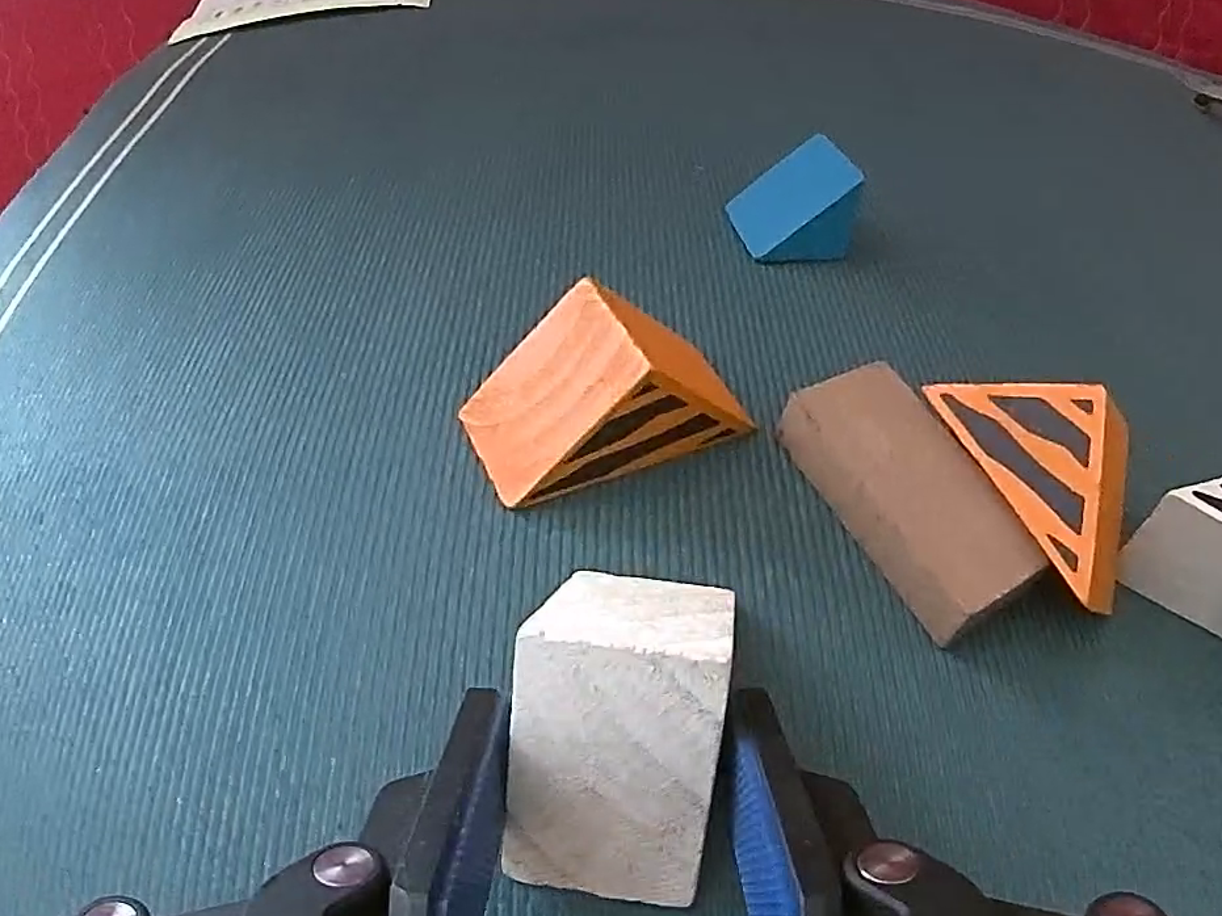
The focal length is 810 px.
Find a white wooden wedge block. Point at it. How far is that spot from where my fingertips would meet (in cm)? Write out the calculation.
Where the fingertips would meet: at (623, 714), depth: about 13.1 cm
White wooden wedge block: at (621, 742), depth: about 10.9 cm
Ahead = object depth - fingertip depth = 10.9 - 13.1 = -2.2 cm
Right of the fingertips: about 0.0 cm
Down from the fingertips: about -0.2 cm
Total distance = sqrt(ahead^2 + right^2 + down^2) = sqrt((-2.2)^2 + 0.0^2 + (-0.2)^2) = 2.2 cm
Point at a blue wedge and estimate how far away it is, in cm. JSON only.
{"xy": [798, 217], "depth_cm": 20.9}
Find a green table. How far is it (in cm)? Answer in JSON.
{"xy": [227, 394], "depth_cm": 17.5}
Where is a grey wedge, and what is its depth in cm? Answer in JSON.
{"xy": [903, 499], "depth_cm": 14.9}
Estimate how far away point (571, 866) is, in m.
0.112
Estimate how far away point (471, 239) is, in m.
0.217
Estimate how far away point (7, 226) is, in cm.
22.4
